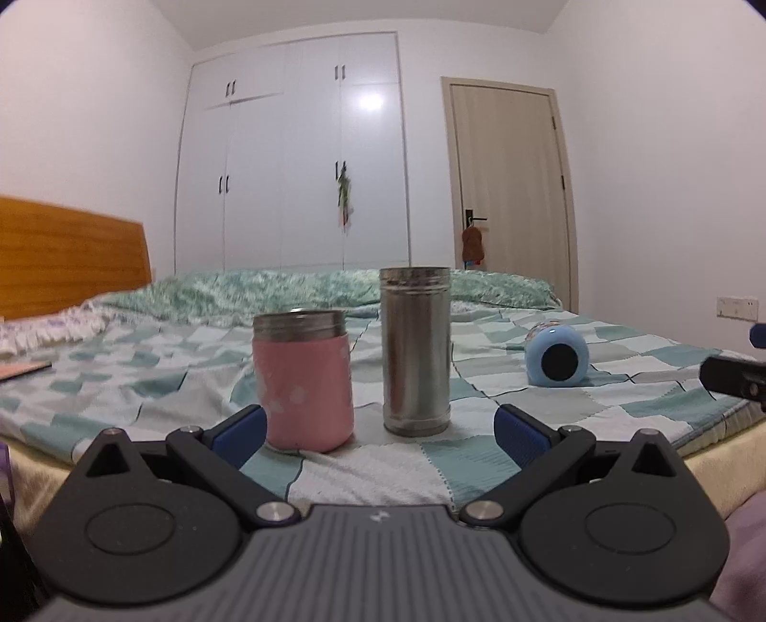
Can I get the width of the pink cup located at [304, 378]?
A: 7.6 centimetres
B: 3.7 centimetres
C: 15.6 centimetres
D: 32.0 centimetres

A

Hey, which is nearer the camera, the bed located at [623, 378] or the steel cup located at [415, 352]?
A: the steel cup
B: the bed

A

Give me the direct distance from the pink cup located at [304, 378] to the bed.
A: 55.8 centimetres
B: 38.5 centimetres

B

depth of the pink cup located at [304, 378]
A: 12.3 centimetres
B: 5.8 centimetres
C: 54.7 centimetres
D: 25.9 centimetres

D

